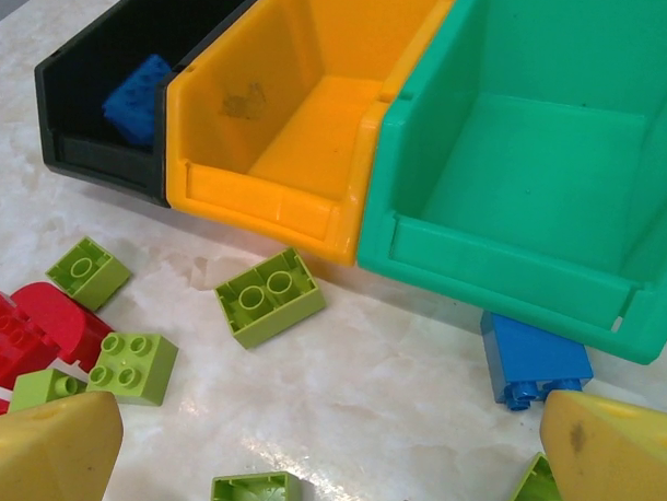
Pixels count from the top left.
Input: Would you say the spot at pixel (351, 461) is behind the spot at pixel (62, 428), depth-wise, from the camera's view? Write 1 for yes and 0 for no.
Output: 1
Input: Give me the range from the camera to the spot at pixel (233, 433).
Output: 203 mm
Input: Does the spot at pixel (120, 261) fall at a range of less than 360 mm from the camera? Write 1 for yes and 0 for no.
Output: 1
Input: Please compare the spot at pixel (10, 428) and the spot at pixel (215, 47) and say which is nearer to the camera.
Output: The spot at pixel (10, 428)
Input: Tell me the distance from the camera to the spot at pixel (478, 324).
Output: 211 mm
